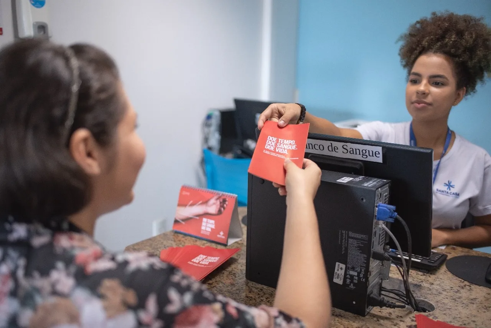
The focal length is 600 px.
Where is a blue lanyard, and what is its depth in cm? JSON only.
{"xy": [445, 147], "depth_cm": 192.4}
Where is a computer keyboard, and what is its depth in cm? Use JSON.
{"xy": [420, 260], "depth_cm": 151.5}
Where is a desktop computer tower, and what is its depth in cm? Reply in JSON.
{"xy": [335, 234], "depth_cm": 132.8}
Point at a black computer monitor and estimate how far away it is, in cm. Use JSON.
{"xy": [374, 166], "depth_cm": 138.0}
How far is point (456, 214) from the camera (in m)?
1.844
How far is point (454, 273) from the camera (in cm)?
149.1
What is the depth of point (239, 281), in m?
1.446
